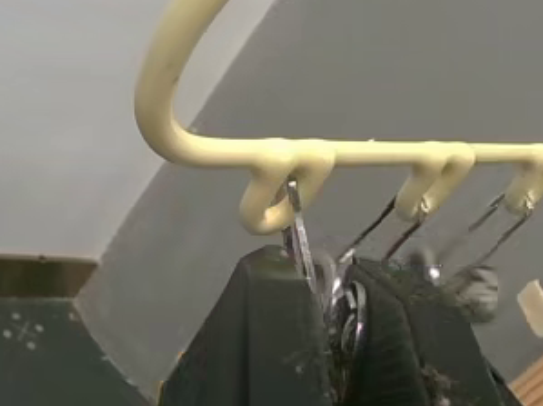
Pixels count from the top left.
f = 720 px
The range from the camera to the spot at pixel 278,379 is 6.7 centimeters.
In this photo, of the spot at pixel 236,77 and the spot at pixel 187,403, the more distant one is the spot at pixel 236,77.
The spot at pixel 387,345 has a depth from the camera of 7.9 centimeters.
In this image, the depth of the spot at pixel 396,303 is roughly 8.2 centimeters.
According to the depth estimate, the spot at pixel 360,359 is 8.3 centimeters from the camera.
